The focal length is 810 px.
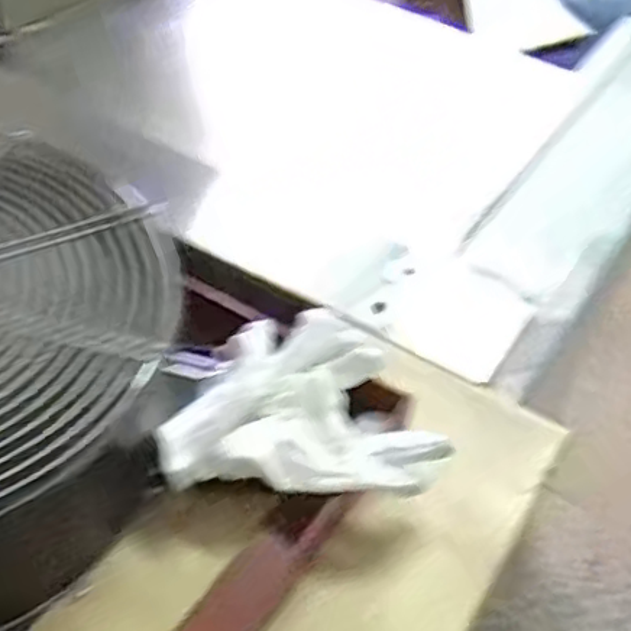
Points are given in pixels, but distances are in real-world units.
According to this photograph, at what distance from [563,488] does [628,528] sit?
0.16m

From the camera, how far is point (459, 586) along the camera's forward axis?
498 millimetres

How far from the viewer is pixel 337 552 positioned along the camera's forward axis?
0.49 metres

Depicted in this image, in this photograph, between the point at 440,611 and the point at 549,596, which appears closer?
the point at 440,611

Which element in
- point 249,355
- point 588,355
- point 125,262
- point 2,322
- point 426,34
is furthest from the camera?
point 588,355

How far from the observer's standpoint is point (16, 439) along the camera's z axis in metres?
0.38

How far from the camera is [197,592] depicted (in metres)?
0.45

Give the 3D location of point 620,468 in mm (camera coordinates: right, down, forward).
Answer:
(671, 337, 1776)

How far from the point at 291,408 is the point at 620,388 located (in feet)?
4.68

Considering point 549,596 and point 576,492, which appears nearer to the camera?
point 549,596

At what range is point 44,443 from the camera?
0.38m

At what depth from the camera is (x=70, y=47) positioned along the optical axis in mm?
1243

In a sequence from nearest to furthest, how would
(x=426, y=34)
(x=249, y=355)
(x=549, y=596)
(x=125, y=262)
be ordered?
(x=125, y=262)
(x=249, y=355)
(x=426, y=34)
(x=549, y=596)

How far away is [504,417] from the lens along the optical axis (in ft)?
1.92

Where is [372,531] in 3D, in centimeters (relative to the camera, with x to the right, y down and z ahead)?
(3.5, 13.4, 49.5)

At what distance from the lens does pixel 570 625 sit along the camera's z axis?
1.47 meters

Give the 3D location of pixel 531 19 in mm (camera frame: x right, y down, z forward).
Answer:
(519, -708, 1975)

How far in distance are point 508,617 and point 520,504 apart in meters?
1.07

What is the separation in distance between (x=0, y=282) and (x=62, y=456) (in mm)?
129

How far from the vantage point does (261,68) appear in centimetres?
143.1

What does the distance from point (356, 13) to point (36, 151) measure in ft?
2.95

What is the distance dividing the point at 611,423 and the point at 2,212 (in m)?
1.58

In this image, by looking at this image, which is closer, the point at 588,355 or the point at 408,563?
the point at 408,563
